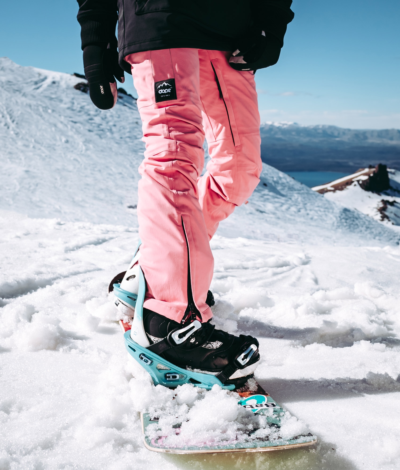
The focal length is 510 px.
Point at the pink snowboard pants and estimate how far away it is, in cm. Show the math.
Pixel: (183, 165)
Edges: (176, 319), (202, 50)
Span in the image = √((202 - 176)² + (319 - 50)²) = 270 px
Real span ≈ 64.9 cm
Depth = focal length · real span / span in the image = 510 · 64.9 / 270 = 122.6 cm
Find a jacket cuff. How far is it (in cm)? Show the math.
Pixel: (97, 30)
Edges: (80, 26), (114, 33)
Span in the image = √((114 - 80)² + (33 - 26)²) = 35 px
Real span ≈ 9.3 cm
Depth = focal length · real span / span in the image = 510 · 9.3 / 35 = 135.5 cm
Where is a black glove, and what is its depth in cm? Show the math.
Pixel: (102, 75)
Edges: (98, 45), (107, 109)
Span in the image = √((107 - 98)² + (109 - 45)²) = 65 px
Real span ≈ 17.3 cm
Depth = focal length · real span / span in the image = 510 · 17.3 / 65 = 135.7 cm
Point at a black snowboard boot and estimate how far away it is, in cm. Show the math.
Pixel: (202, 348)
Edges: (143, 324), (254, 367)
Span in the image = √((254 - 143)² + (367 - 324)²) = 119 px
Real span ≈ 28.3 cm
Depth = focal length · real span / span in the image = 510 · 28.3 / 119 = 121.3 cm
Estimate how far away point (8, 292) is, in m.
1.718
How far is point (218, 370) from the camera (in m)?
1.208
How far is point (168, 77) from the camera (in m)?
1.195
